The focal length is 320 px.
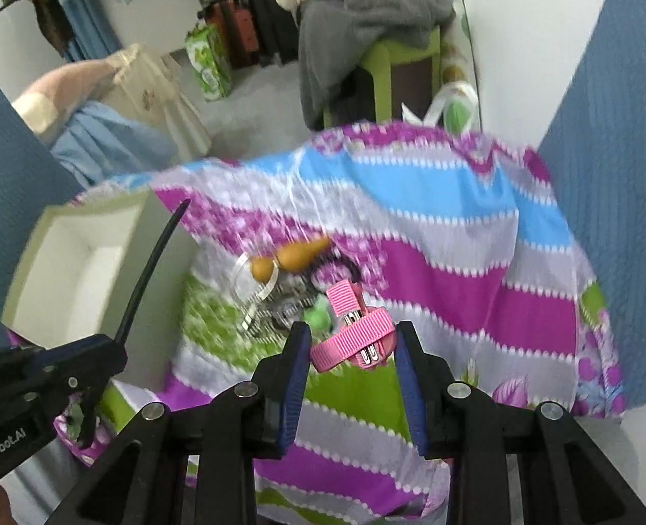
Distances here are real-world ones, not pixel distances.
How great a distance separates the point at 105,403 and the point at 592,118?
0.623 metres

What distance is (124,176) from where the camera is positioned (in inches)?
16.75

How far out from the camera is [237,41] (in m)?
1.264

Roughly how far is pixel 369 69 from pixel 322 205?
415 millimetres

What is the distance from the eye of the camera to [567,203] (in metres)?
0.272

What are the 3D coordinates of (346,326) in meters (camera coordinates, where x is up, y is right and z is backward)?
(-0.024, 0.008, -0.116)

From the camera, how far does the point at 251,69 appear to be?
1.402 meters

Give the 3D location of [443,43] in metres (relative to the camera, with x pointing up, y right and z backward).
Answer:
(0.541, 0.289, -0.596)

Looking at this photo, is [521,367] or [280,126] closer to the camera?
[521,367]

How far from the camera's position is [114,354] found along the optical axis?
0.133 meters

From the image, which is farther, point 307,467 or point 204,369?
point 204,369

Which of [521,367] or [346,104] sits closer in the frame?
[521,367]

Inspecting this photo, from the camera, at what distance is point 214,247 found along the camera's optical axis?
332 millimetres

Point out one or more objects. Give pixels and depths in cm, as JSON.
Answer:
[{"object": "pink ribbon hair clip", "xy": [352, 327], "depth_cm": 11.4}]

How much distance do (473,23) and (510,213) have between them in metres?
0.660

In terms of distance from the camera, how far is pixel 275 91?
1.241 m

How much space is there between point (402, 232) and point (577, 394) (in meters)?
0.237

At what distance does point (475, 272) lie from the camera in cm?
28.5
